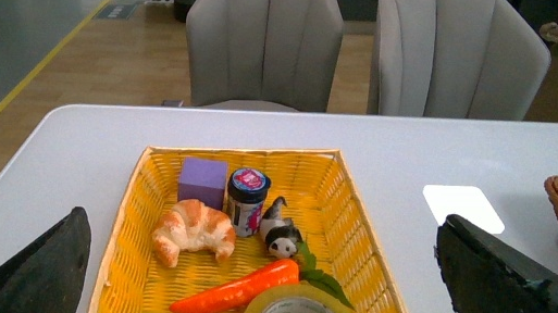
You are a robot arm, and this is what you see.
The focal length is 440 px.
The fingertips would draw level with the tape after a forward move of 0.193 meters.
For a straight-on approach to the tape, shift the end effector 0.070 meters to the right and 0.276 meters down.
